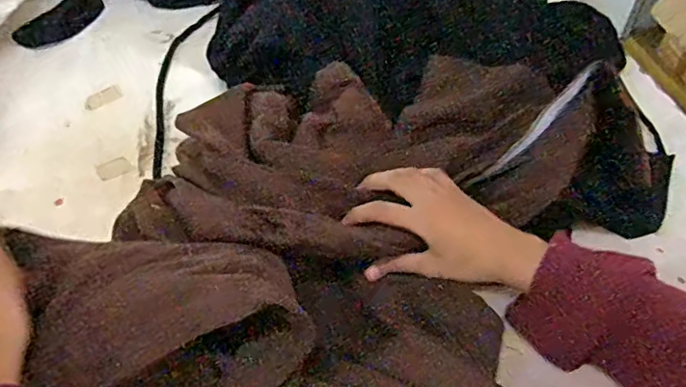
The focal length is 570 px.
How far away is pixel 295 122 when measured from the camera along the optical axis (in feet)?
1.769

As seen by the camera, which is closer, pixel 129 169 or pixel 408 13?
pixel 129 169

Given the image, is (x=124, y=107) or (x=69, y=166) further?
(x=124, y=107)

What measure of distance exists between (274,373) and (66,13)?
61.3cm

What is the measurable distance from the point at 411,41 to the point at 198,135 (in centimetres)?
27.9

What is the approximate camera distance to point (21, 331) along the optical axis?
355mm

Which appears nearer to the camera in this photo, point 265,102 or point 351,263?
point 351,263

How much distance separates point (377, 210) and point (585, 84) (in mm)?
230

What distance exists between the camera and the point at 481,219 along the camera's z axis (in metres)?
0.481

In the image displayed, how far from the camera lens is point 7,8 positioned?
28.65 inches

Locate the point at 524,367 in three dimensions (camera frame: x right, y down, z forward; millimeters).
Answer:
(145, 139, 437)

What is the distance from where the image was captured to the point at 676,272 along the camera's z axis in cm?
50.7

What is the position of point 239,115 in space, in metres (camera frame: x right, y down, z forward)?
(-0.089, -0.068, 0.520)

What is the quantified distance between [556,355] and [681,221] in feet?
0.703

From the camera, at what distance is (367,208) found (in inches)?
19.16

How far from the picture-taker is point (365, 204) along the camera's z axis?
1.606ft

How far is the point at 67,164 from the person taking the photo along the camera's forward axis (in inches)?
23.30

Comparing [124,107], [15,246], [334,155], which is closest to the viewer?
[15,246]

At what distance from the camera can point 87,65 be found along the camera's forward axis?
716 millimetres

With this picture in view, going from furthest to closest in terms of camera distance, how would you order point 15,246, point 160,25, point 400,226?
point 160,25 → point 400,226 → point 15,246

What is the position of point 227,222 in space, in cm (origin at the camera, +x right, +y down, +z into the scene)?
(-8.5, 2.2, 43.5)

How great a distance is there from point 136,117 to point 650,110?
1.904 ft

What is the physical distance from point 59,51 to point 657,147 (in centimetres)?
71.1
